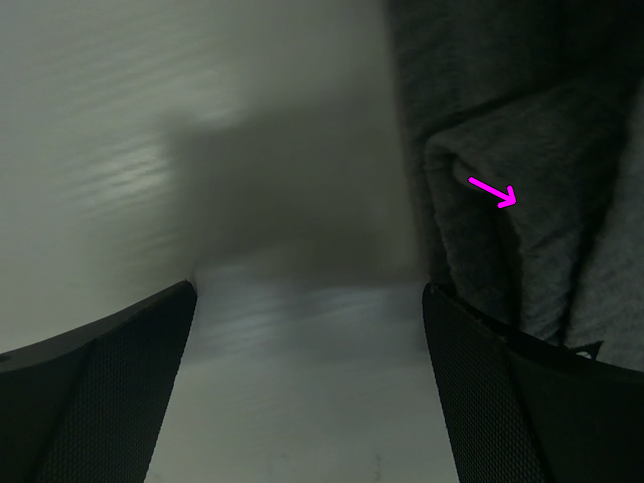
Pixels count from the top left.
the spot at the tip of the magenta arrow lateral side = right
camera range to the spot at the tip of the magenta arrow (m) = 0.118
